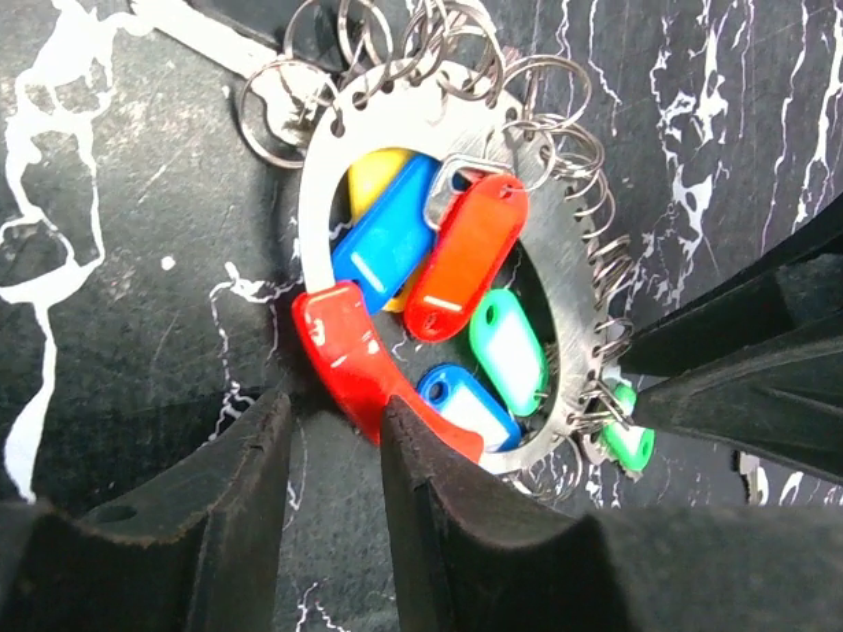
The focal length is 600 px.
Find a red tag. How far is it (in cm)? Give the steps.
Position in the image: (483, 222)
Edges: (417, 338), (512, 175)
Apparent size = √((512 − 417)² + (338 − 175)²) = 189 px
Real size ≈ 4.9 cm
Depth = focal length × real size ÷ apparent size = 600 × 4.9 ÷ 189 = 15.6 cm
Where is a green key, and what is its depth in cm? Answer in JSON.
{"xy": [503, 342], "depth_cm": 17.3}
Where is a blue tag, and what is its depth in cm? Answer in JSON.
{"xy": [383, 250], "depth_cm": 14.5}
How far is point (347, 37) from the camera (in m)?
0.139
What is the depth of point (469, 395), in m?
0.172
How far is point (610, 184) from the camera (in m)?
0.200
